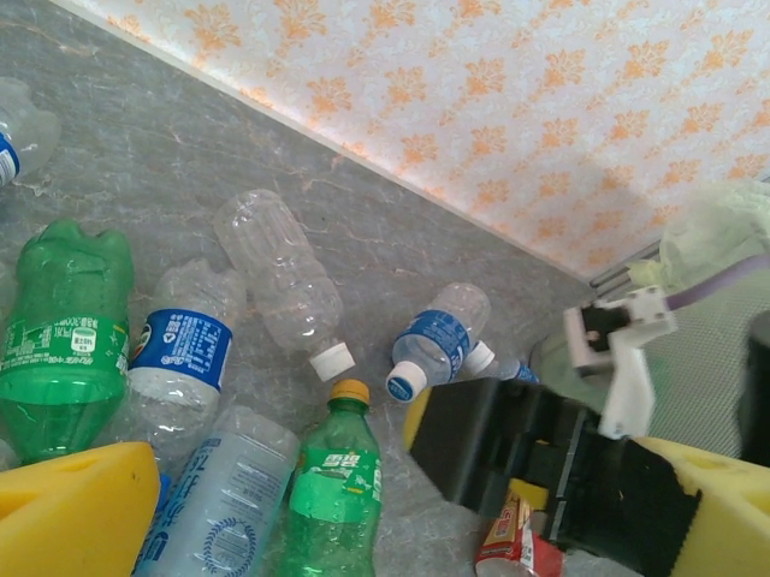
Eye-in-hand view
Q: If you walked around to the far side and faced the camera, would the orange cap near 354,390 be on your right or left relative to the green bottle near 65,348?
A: left
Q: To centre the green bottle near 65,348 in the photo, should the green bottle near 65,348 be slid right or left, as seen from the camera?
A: right
